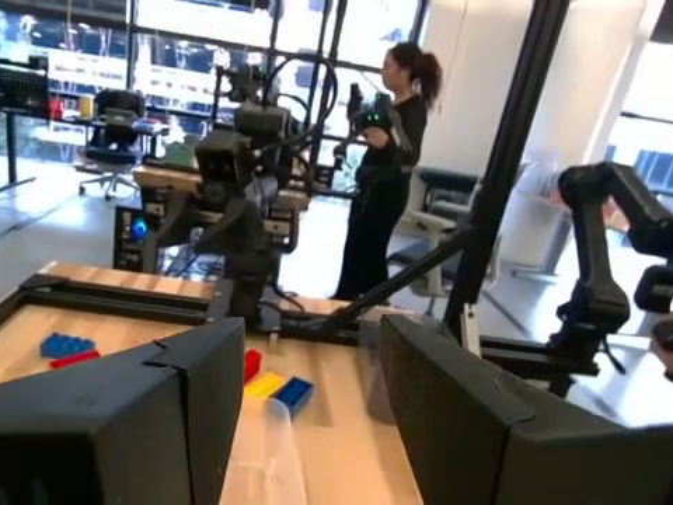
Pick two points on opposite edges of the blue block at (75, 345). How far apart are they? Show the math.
Actual size ~ 7.2 cm
Opposite edges: (41, 345), (94, 345)
Size in pixels = 94 - 41 = 53 px
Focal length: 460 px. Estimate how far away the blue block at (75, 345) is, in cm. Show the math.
Depth = focal length * actual size / size in pixels = 460 * 7.2 / 53 = 62.5 cm
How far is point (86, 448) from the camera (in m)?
0.035
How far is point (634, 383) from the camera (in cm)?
275.2
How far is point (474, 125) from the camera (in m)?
4.090
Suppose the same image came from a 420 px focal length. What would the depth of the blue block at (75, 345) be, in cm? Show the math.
Depth = focal length * actual size / size in pixels = 420 * 7.2 / 53 = 57.1 cm
